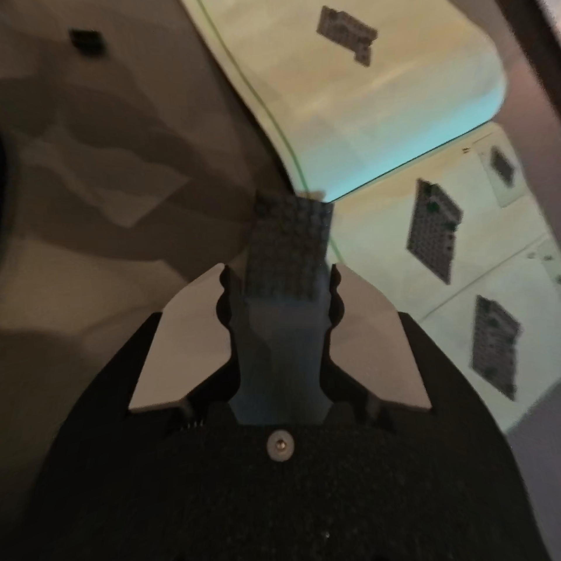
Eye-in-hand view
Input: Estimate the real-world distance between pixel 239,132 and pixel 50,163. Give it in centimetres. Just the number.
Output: 11.1
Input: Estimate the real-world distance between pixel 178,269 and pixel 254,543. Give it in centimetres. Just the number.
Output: 12.8
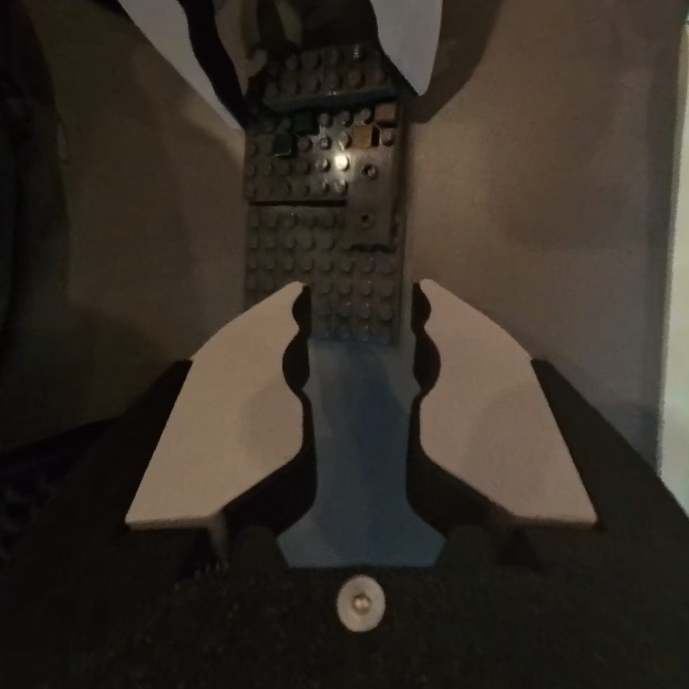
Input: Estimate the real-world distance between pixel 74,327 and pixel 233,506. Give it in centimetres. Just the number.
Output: 18.8
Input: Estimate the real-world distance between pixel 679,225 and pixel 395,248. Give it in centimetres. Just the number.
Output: 8.4
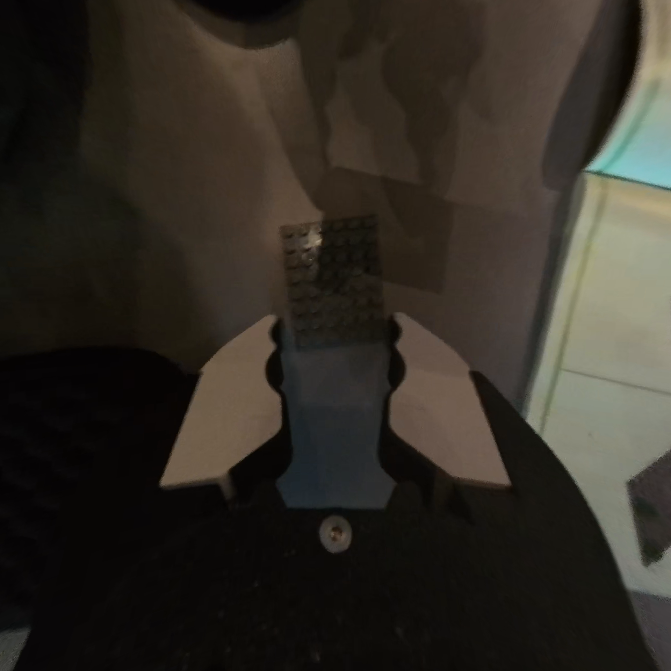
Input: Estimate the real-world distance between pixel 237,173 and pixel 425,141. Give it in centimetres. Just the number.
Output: 9.9
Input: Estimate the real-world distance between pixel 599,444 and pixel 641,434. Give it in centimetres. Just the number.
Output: 2.1
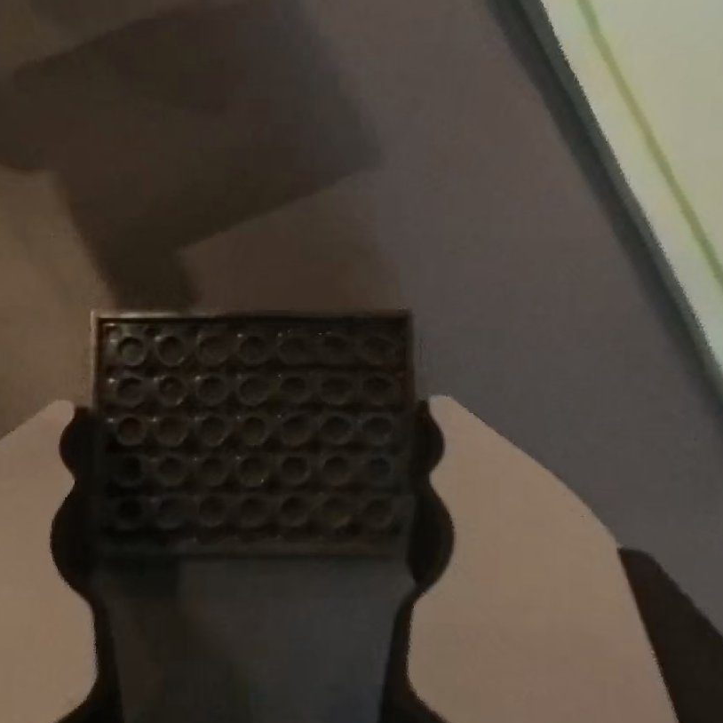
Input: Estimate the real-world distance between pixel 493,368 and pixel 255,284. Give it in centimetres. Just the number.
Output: 5.4
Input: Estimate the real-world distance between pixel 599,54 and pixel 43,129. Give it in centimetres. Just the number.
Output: 12.4
